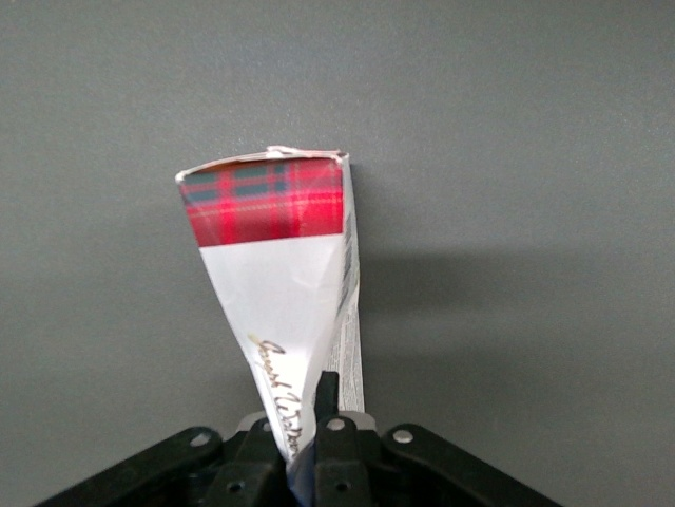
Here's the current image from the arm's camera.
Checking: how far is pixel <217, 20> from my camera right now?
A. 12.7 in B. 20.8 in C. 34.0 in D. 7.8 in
D. 7.8 in
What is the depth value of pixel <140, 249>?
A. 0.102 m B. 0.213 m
B. 0.213 m
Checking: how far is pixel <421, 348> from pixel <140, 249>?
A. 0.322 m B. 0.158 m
B. 0.158 m
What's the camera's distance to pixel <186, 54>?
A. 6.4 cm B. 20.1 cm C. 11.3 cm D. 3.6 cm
B. 20.1 cm
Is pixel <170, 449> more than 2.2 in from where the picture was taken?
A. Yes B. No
A. Yes
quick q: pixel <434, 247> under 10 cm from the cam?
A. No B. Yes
A. No
